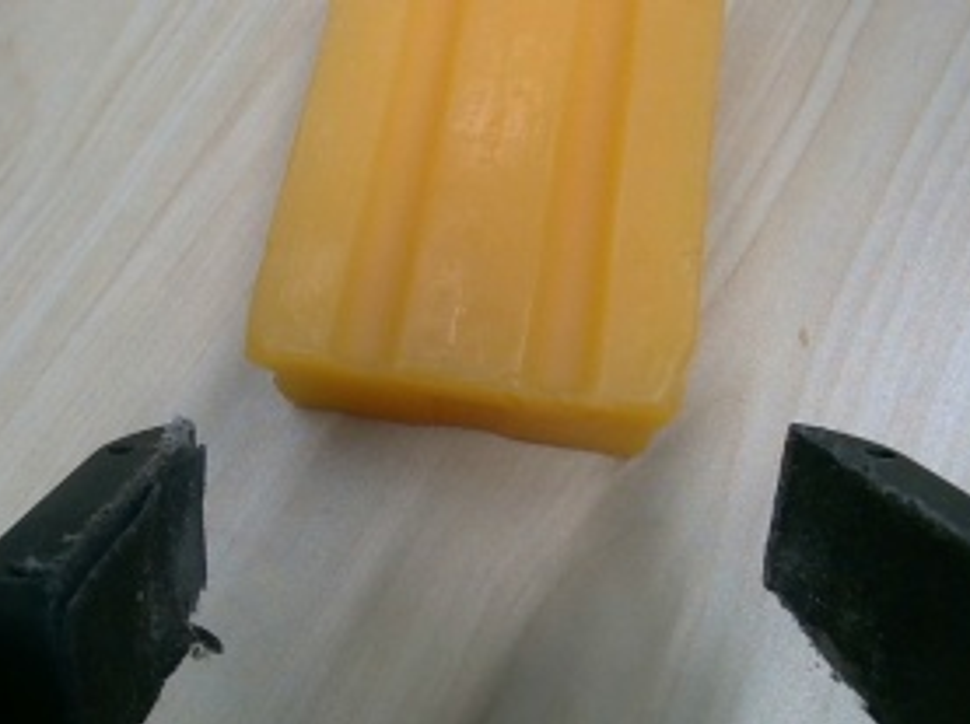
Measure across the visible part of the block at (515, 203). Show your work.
Real size ≈ 6.9 cm
Opposite edges: (290, 168), (705, 234)
Size in pixels = sqrt((705 - 290)^2 + (234 - 168)^2) = 420 px
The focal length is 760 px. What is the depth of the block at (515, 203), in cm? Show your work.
Depth = focal length * real size / size in pixels = 760 * 6.9 / 420 = 12.5 cm
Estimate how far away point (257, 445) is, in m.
0.149
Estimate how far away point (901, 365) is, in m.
0.142
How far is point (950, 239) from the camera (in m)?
0.148
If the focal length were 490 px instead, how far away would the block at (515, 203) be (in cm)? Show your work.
Depth = focal length * real size / size in pixels = 490 * 6.9 / 420 = 8.1 cm
